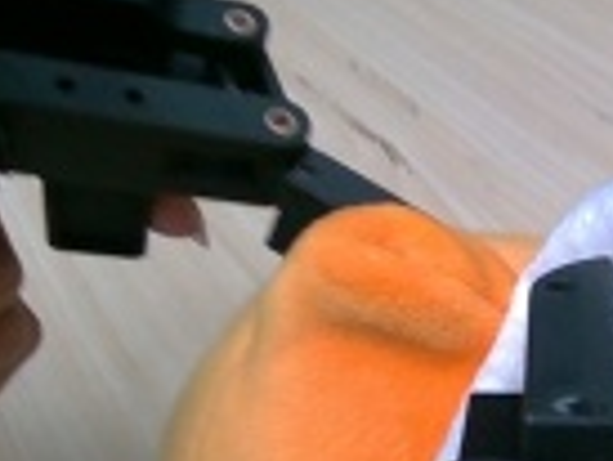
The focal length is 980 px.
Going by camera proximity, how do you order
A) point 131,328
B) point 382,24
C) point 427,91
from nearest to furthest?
point 131,328 < point 427,91 < point 382,24

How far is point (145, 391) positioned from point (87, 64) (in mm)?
145

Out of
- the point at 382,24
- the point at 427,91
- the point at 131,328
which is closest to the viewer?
the point at 131,328

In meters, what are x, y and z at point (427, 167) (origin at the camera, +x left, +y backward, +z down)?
(-0.046, -0.371, -0.024)

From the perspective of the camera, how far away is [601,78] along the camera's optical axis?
0.40 m

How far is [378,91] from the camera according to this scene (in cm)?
42.4

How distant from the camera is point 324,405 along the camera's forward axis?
12.1 cm

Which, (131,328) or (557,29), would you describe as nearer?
(131,328)

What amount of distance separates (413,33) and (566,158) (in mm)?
129

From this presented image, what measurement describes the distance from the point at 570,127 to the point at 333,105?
3.99 inches

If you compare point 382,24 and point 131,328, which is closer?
point 131,328

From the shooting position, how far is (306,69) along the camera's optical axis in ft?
1.48

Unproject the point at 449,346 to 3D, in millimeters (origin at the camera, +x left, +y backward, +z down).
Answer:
(-19, -129, 15)

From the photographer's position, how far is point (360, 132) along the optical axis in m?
0.40

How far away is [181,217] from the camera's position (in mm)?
197

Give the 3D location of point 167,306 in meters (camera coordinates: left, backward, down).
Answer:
(0.042, -0.334, 0.025)

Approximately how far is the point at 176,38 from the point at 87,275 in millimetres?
190

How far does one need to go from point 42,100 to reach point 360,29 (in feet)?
1.08

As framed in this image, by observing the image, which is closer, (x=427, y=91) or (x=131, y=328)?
(x=131, y=328)

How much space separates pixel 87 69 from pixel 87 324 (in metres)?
0.18

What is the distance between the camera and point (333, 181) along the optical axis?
0.585 ft

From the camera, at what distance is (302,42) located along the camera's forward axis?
0.47 m

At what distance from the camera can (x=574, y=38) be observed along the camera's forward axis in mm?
437
